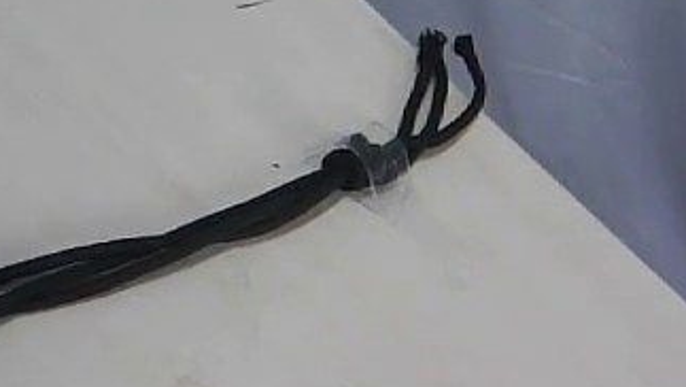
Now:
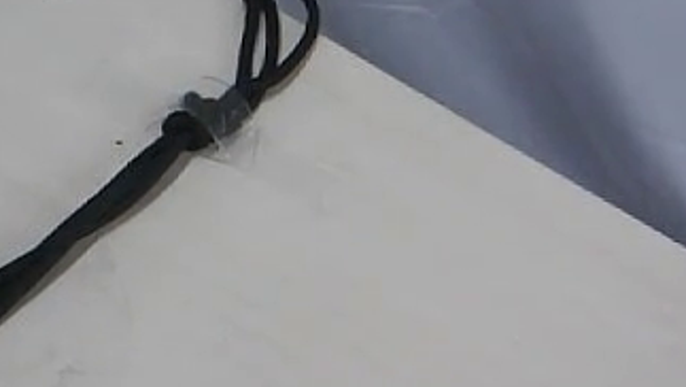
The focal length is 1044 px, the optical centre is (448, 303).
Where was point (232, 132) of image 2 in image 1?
[387, 182]
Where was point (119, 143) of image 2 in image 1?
[276, 166]
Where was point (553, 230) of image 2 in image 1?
[675, 357]
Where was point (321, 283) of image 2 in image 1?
[444, 353]
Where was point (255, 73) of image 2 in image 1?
[416, 131]
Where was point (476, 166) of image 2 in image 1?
[610, 275]
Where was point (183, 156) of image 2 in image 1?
[336, 193]
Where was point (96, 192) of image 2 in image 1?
[247, 206]
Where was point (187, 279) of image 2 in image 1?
[316, 315]
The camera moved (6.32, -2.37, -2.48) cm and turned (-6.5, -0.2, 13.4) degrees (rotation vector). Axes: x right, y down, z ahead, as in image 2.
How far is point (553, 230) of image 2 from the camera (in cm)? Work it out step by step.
Match in image 1: (675, 357)
Lens distortion: small
With the camera's turn undone = (675, 357) rotated by (6.5, 0.2, -13.4) degrees = (672, 185)
Parallax in x = 672 - 553 = 119 px
Pixels from centre = 672 - 448 = 224 px
Depth = (focal length * move right - pixels from centre * move ahead) / parallax = (1044 * 6.32 - 224 * (-2.48)) / 119 = (6598.08 - (-555.52)) / 119 = 7153.6 / 119 = 60.1 cm
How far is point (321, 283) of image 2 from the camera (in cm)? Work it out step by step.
Match in image 1: (444, 353)
Lens distortion: small
With the camera's turn undone = (444, 353) rotated by (6.5, 0.2, -13.4) degrees = (446, 235)
Parallax in x = 446 - 321 = 125 px
Pixels from centre = 446 - 448 = -2 px
Depth = (focal length * move right - pixels from centre * move ahead) / parallax = (1044 * 6.32 - (-2) * (-2.48)) / 125 = (6598.08 - 4.96) / 125 = 6593.12 / 125 = 52.7 cm
